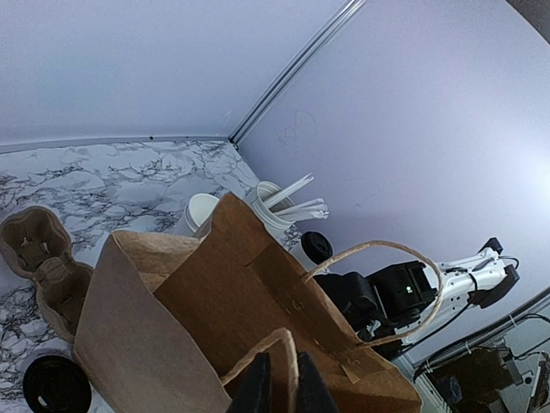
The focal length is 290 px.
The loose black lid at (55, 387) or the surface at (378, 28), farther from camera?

surface at (378, 28)

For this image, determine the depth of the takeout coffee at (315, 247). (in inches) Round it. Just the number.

25

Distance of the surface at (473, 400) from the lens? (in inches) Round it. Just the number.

87

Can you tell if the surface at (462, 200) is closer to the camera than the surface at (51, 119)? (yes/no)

no

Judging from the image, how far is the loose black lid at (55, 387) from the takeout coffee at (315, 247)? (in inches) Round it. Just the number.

22

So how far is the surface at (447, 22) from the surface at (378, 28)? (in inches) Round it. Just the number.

8

